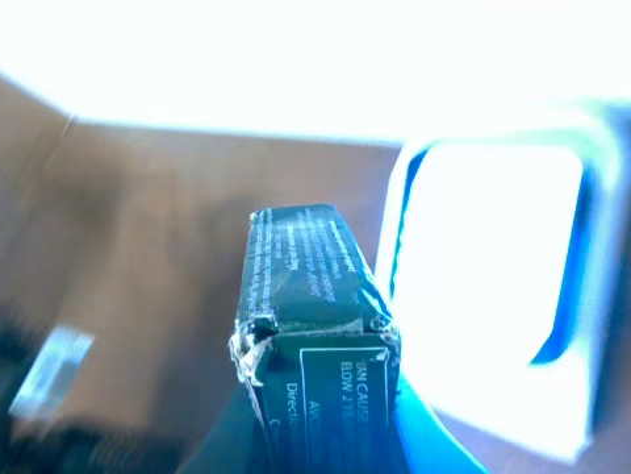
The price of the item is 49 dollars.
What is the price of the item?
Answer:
49 dollars
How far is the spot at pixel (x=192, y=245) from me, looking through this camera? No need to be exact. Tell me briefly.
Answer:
Maybe 16 inches.
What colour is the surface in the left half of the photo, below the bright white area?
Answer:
brown
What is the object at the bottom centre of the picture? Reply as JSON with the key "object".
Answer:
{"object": "box"}
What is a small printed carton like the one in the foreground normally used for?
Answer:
packaging a product
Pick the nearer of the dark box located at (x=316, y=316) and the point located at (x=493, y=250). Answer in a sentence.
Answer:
The dark box is closer to the camera.
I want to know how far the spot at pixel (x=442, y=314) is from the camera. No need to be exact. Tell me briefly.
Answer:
Close to 6 inches.
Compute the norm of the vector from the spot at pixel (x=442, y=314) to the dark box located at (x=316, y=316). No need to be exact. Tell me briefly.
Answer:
Around 4 inches, point to point.
